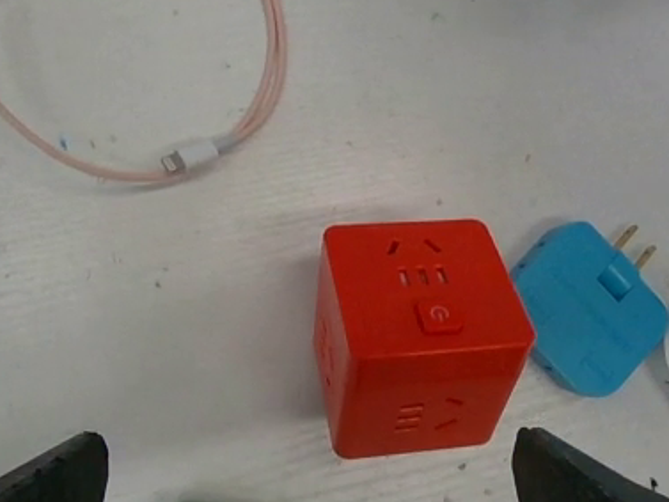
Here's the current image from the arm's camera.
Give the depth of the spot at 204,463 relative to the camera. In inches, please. 10.4 in
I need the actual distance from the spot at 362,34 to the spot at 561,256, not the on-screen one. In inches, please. 4.8 in
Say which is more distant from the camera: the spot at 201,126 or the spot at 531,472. The spot at 201,126
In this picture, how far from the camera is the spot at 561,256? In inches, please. 11.1 in
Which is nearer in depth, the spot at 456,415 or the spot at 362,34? The spot at 456,415
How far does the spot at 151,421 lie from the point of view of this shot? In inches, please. 10.4 in
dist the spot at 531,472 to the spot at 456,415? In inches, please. 3.8 in
